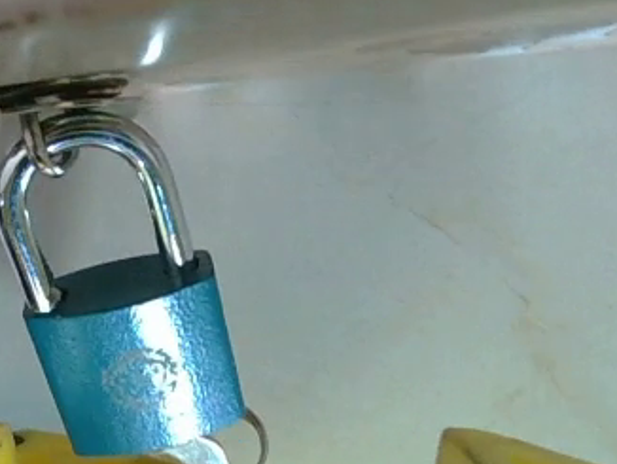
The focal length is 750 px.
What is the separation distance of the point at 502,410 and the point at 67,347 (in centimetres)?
6.5

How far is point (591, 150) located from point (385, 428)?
55 mm

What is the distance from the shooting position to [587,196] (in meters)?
0.107

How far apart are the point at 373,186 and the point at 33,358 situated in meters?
0.096

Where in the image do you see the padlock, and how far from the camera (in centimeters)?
(133,356), 9.4 centimeters

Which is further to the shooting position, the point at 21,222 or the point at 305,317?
the point at 305,317

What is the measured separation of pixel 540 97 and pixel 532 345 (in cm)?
3.6

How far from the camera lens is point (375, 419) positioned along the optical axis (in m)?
0.128

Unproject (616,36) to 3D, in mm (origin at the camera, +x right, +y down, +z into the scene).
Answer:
(39, -25, 100)

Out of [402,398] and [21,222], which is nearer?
[21,222]

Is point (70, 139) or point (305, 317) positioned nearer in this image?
point (70, 139)

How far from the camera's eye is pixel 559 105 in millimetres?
106

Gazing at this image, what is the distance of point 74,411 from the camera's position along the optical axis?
0.097 metres

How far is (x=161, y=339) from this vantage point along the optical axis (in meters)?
0.095

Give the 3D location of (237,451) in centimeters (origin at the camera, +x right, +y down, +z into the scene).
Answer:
(-1.4, 4.2, 14.3)

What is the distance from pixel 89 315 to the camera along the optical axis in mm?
93

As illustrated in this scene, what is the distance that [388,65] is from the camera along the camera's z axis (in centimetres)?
11.7

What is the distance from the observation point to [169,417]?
0.315 feet
